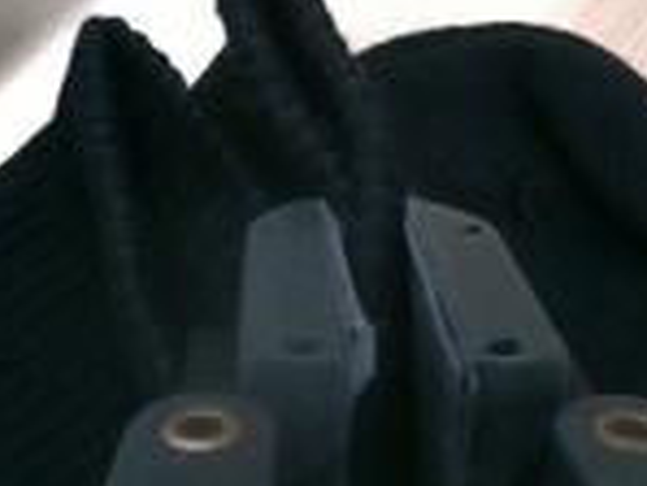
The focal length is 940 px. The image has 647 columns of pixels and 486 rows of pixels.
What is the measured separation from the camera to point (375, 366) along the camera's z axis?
0.090m

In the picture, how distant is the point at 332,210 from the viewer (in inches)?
3.86

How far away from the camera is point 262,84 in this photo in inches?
4.08

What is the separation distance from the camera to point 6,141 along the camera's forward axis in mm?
162

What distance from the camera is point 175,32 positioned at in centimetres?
17.7

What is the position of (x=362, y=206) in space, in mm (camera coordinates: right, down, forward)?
(4, -4, 97)

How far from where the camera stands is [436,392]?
80mm

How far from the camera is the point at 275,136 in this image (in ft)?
0.335

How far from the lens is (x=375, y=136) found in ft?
0.327

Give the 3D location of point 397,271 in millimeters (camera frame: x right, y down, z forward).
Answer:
(7, 3, 94)

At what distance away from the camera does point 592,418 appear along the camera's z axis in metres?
0.071
